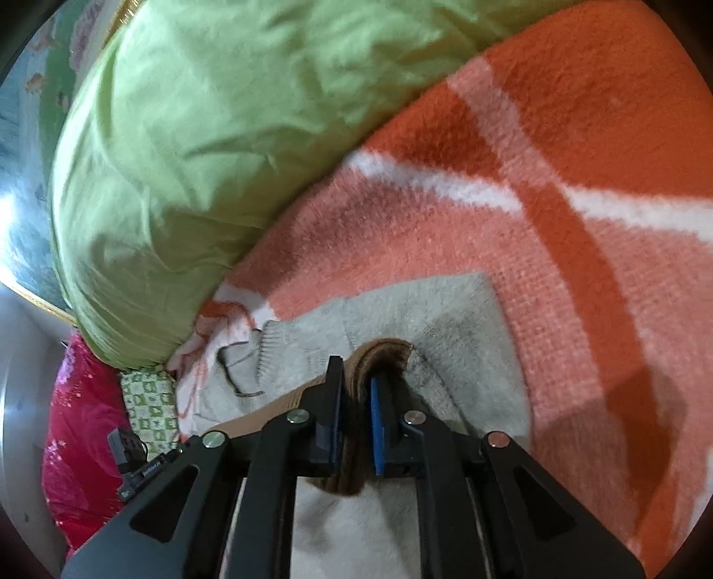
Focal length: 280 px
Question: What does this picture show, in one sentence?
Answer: A dark two-fingered gripper holds a piece of brown fabric over a grey garment lying on an orange and white blanket, with a large green cushion behind.

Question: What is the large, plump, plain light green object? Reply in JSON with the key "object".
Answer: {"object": "pillow"}

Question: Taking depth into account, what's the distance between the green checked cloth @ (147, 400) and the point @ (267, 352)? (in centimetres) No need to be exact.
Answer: 61

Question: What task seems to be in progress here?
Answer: The gripper seems to be handling or folding clothing.

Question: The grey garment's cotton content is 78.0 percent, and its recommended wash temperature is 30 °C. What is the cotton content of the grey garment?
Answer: The grey garment's cotton content is 78.0 percent.

